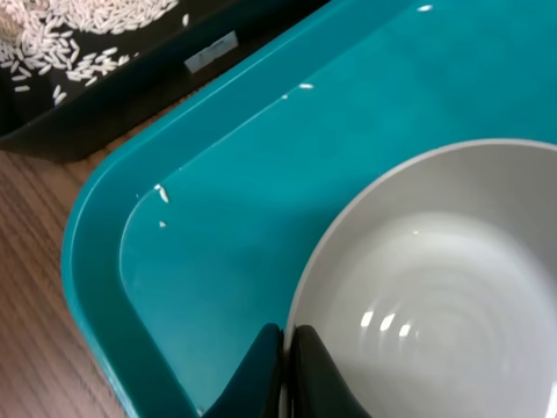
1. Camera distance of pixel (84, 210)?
Somewhere near 14.3 cm.
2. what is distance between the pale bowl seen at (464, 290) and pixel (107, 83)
It's about 13.8 cm.
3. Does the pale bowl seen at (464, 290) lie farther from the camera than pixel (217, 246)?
No
